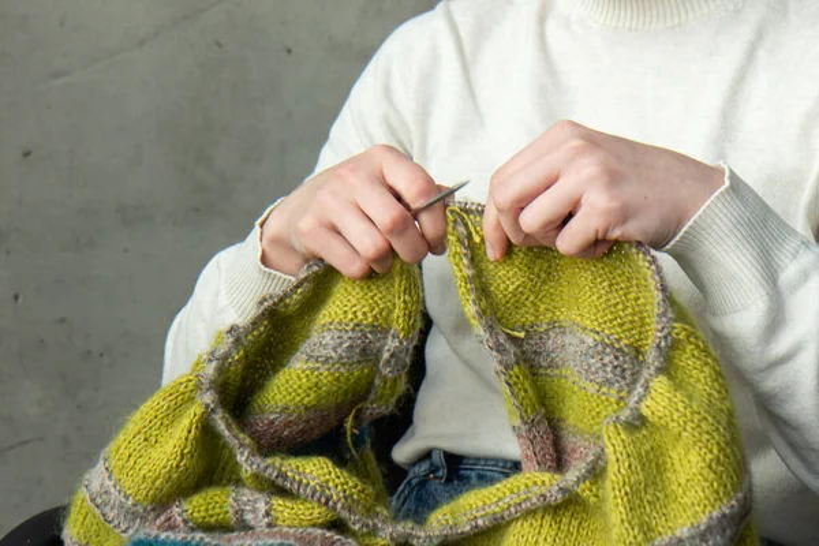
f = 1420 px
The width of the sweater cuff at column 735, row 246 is 0.08 m.
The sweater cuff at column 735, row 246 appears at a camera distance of 0.93 m.
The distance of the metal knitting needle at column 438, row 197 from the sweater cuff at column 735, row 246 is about 0.20 m.
